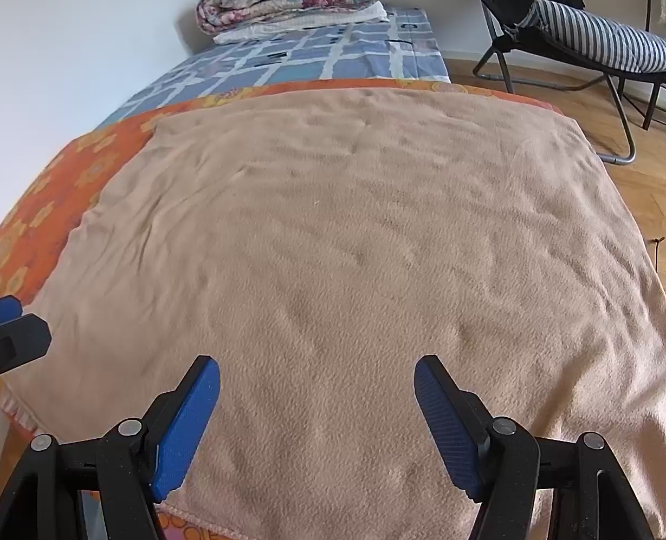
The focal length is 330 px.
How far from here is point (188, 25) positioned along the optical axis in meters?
1.06

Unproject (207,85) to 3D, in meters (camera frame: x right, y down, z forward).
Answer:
(-0.314, -0.474, 0.712)

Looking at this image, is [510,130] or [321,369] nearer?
[321,369]

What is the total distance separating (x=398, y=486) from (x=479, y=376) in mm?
81

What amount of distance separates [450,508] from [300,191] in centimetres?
28.0

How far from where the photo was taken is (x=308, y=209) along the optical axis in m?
0.29

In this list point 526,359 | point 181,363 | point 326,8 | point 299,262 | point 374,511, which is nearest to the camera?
point 374,511

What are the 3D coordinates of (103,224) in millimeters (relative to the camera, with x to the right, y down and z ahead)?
(-274, -56, 330)

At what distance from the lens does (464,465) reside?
7.0 cm

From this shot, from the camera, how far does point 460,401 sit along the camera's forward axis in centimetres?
8.5

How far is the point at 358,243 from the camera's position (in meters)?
0.26

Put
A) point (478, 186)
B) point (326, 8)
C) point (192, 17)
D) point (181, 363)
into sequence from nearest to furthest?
point (181, 363) → point (478, 186) → point (326, 8) → point (192, 17)

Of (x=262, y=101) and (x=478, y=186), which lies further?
(x=262, y=101)

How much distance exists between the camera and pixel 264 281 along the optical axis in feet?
0.81

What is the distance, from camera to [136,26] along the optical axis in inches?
31.62

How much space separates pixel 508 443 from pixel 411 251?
0.19m

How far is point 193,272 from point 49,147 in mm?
837

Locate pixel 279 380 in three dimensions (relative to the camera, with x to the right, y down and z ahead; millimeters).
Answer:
(-33, 69, 198)

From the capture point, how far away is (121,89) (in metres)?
0.83

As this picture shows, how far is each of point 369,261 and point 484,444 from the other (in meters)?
0.18

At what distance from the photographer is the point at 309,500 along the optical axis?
0.15 m

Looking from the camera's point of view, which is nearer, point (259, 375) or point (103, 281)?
point (259, 375)

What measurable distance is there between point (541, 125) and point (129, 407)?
0.54m
